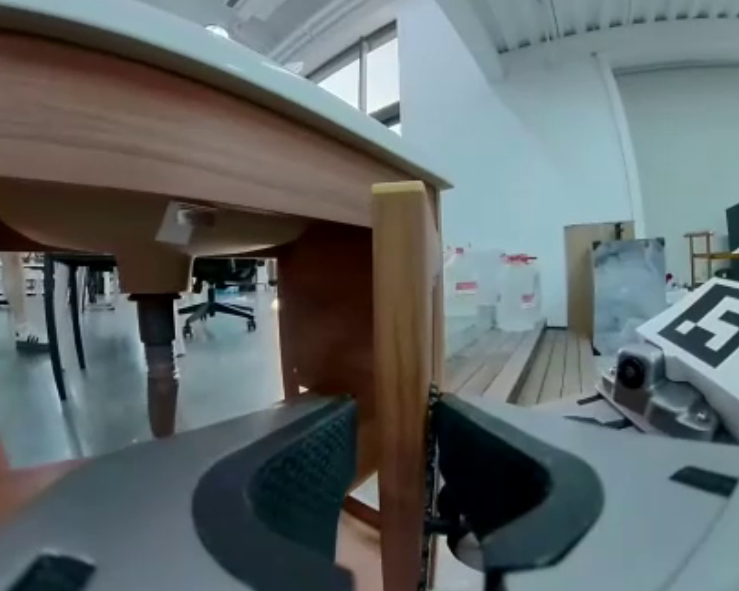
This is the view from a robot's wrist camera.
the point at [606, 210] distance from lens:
1.82 m
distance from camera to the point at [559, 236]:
2.13 m
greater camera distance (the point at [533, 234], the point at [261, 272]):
the point at [261, 272]
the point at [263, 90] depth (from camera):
0.14 m
